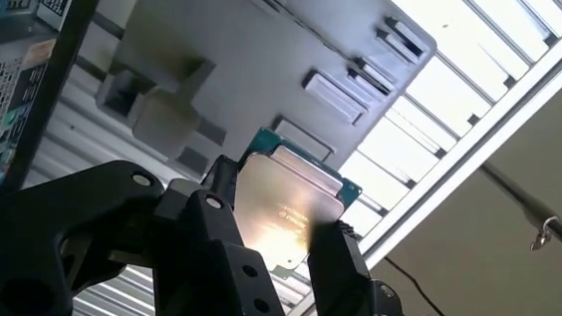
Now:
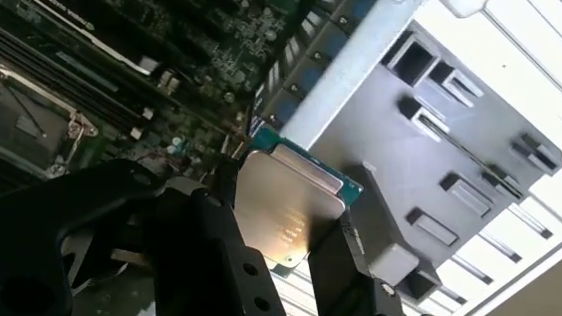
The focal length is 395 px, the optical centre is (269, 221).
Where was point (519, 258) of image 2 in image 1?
[414, 184]
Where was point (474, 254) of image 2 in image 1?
[364, 180]
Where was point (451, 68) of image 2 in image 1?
out of view
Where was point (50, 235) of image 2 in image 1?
on the gripper
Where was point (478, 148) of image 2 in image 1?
[338, 36]
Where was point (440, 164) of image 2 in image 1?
[297, 59]
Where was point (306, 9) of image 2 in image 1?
out of view
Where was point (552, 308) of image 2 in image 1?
[526, 293]
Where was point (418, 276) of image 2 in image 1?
hidden
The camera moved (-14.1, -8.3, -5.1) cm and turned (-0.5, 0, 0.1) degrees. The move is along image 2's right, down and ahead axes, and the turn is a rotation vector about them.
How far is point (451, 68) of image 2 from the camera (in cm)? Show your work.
In image 1: out of view, so can't triangulate
Estimated depth ≈ 30.9 cm
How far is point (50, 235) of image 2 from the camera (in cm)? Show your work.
In image 1: it moves with the camera, so can't triangulate
Estimated depth ≈ 7.4 cm
